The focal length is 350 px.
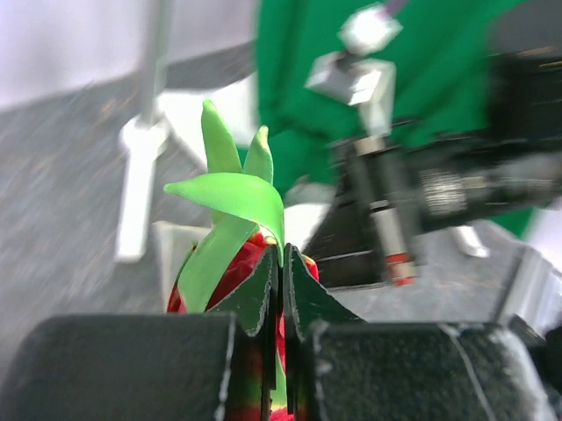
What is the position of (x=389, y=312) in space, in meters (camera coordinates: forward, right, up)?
(0.516, 0.155, -0.152)

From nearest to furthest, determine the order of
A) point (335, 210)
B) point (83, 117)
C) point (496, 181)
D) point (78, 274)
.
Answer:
1. point (496, 181)
2. point (335, 210)
3. point (78, 274)
4. point (83, 117)

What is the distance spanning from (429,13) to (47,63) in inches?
18.90

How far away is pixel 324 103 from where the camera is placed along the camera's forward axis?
0.446m

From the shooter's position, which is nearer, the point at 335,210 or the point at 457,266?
the point at 335,210

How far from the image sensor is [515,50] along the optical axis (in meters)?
0.151

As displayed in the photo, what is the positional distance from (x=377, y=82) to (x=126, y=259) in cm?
34.4

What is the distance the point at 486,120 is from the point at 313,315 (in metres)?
0.173

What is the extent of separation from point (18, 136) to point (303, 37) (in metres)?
0.383

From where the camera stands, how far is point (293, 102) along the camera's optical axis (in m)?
0.478

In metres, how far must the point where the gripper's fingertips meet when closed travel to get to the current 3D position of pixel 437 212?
0.117

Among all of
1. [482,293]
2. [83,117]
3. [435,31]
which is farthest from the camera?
[482,293]

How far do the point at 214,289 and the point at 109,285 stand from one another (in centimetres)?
30.1

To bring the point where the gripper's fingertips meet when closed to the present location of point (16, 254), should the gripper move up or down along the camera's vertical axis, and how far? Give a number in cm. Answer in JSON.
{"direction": "down", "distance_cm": 2.8}

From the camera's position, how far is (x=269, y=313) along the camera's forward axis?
0.082 m

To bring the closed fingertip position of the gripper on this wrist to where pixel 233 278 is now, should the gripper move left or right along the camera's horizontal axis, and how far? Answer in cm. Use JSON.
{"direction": "left", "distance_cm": 2.2}

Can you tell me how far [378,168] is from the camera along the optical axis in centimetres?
21.1

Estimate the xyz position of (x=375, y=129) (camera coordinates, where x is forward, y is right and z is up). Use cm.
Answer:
(22.0, 5.7, 5.3)

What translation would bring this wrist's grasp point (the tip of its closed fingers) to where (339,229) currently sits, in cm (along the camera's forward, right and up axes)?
(8.9, 3.9, 0.6)

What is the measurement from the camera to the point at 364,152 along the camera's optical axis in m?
0.215

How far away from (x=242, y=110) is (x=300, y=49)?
7.35 inches

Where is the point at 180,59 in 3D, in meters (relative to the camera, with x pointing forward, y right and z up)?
(0.619, -0.191, 0.276)

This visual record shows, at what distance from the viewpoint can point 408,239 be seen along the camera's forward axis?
0.682 feet

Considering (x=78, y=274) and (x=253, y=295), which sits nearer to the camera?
(x=253, y=295)

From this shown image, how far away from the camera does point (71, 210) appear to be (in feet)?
1.360

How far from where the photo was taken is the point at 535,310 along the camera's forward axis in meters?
0.644

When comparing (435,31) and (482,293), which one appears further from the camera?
(482,293)
